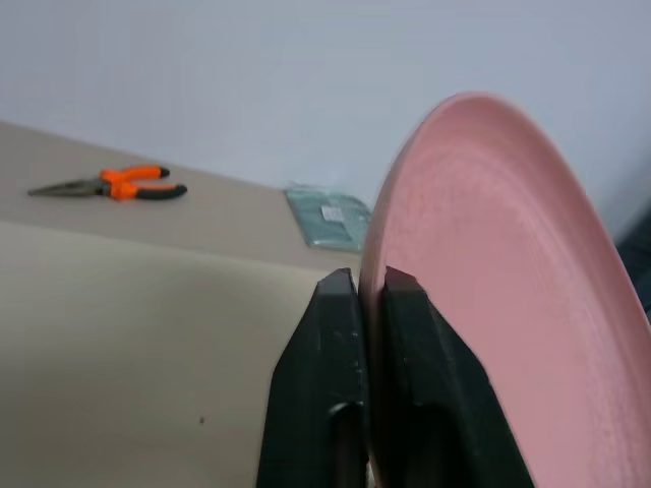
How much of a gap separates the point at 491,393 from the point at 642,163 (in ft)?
3.53

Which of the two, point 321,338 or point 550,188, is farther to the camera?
point 550,188

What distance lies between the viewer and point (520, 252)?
19.0cm

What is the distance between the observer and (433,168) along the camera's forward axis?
0.14 m

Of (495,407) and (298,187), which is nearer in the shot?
(495,407)

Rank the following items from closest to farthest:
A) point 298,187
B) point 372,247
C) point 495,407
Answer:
point 495,407 < point 372,247 < point 298,187

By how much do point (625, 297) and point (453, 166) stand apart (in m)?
0.14

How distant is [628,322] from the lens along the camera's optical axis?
208 millimetres

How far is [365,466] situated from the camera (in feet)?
0.20

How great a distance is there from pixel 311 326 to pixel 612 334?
8.26 inches

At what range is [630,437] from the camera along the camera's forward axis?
189 millimetres

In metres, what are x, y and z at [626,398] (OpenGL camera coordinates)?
(0.150, -0.076, -0.197)

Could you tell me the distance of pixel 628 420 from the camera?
0.19 meters

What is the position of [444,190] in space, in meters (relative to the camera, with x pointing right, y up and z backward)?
(0.044, 0.021, -0.150)

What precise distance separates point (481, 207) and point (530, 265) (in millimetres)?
49

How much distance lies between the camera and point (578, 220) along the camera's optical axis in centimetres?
21.2

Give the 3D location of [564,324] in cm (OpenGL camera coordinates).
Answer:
(12.1, -4.1, -20.2)

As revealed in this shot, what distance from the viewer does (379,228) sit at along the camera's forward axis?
9.3 centimetres

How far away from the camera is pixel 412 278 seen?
3.29 inches

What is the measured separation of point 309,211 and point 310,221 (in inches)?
1.07

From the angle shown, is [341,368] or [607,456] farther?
[607,456]

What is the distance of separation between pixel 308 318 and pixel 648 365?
218 mm

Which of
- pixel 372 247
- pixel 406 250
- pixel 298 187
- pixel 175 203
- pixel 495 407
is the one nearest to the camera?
pixel 495 407
